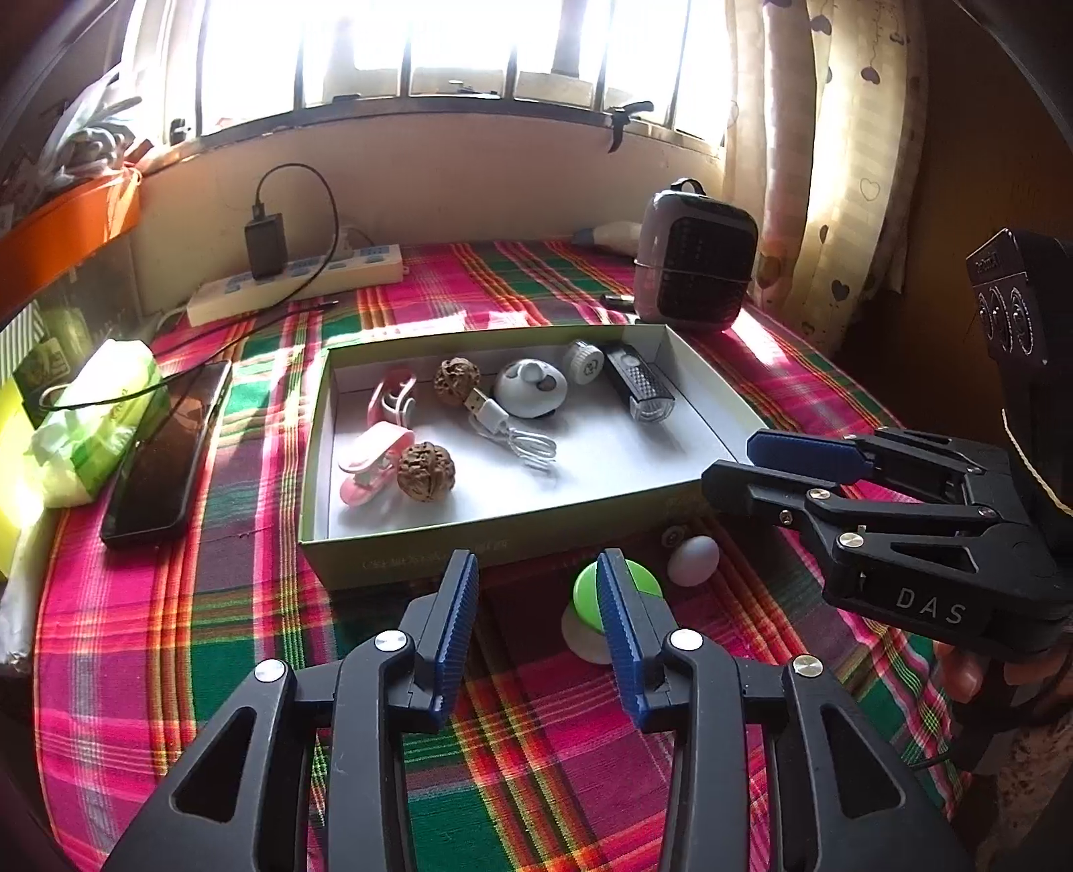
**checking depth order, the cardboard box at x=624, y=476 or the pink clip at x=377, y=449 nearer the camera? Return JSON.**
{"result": "pink clip"}

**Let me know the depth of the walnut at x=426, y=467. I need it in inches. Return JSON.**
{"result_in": 7.1}

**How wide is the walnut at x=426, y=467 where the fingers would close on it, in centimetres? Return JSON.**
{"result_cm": 2.6}

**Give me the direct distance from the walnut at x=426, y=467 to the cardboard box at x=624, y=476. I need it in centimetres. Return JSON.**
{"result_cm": 10.5}

